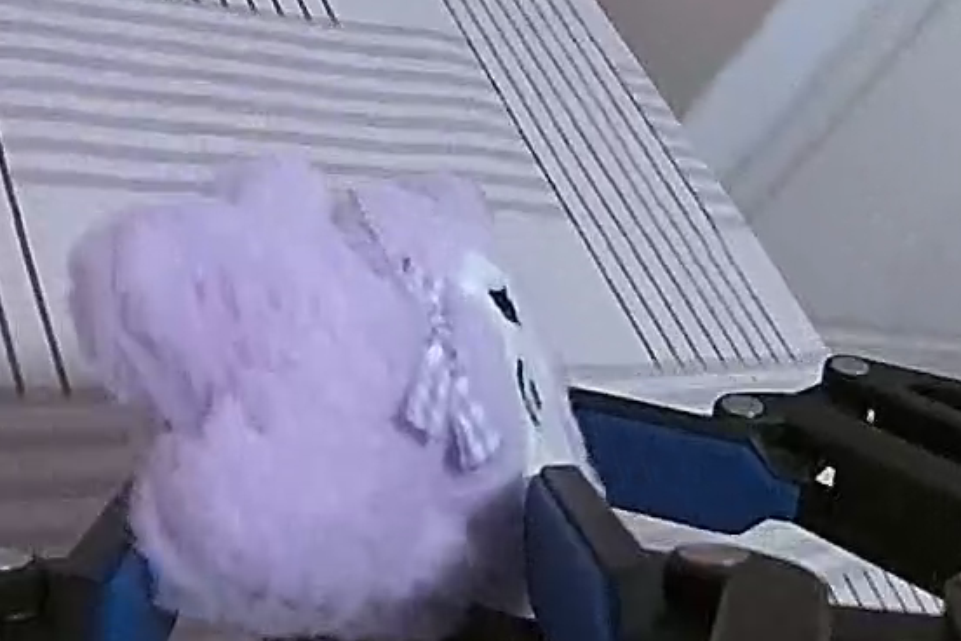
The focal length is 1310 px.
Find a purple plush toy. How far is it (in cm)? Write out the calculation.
Location: (350, 391)
Endpoints: (251, 167), (409, 640)
Span in pixels = sqrt((409 - 251)^2 + (640 - 167)^2) = 499 px
Actual span: about 6.0 cm
Depth = focal length * actual span / span in pixels = 1310 * 6.0 / 499 = 15.8 cm
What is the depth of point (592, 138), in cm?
43.8
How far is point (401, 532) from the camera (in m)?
0.139
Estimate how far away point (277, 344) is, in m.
0.145
